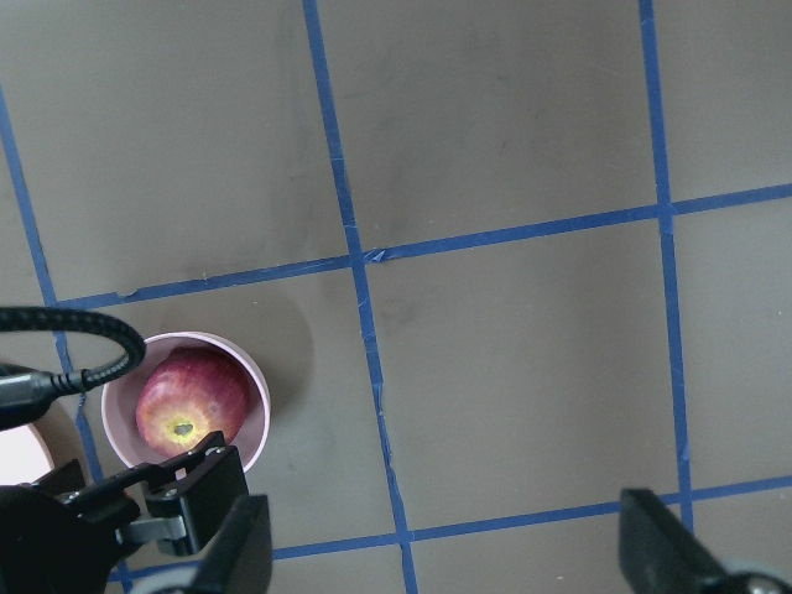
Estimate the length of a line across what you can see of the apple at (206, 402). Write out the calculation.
True size ≈ 7.3 cm
Endpoints: (137, 402), (246, 402)
Size in the image = 246 − 137 = 109 px
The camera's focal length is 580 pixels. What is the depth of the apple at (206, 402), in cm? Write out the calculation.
Distance = focal length × true size / size in the image = 580 × 7.3 / 109 = 38.8 cm
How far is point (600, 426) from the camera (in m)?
0.461
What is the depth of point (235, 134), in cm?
42.2
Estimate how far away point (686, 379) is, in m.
0.453
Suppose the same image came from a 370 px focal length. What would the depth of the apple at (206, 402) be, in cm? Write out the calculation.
Distance = focal length × true size / size in the image = 370 × 7.3 / 109 = 24.8 cm
